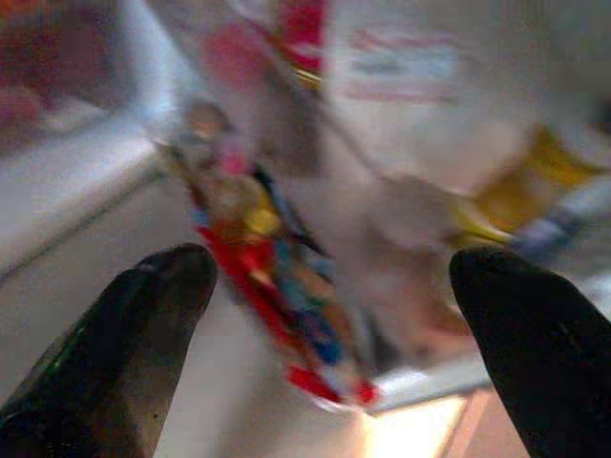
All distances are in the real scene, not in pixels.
the point at (458,434) ↔ the point at (495,269) distance: 72.0 cm
depth at the point at (94,357): 6.0 cm
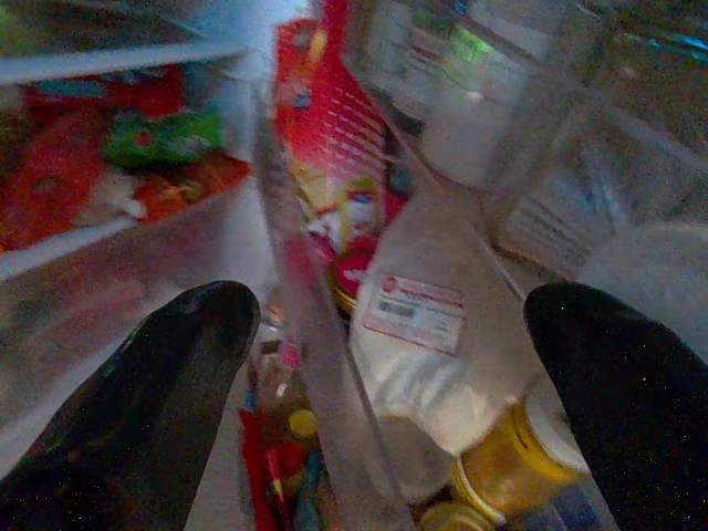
the point at (222,349) ↔ the point at (149,346) distance: 1.8 cm
depth at the point at (222,349): 8.4 cm
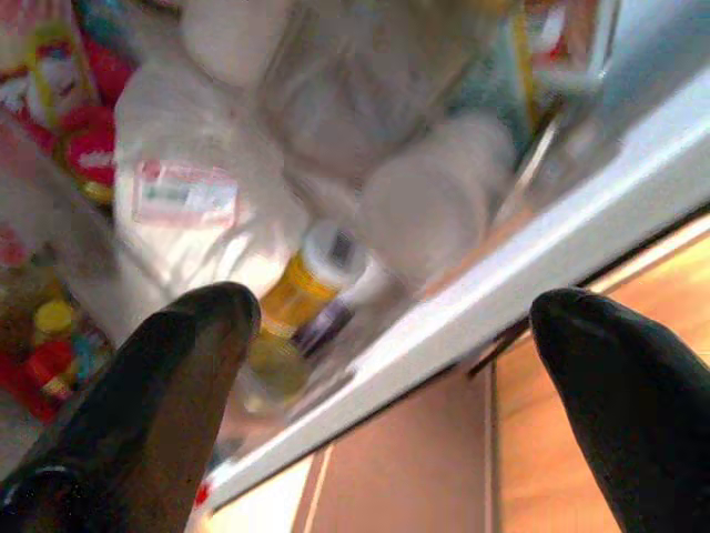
the point at (587,415) ↔ the point at (650,364) distance: 2.1 cm
depth at the point at (650,364): 6.7 cm
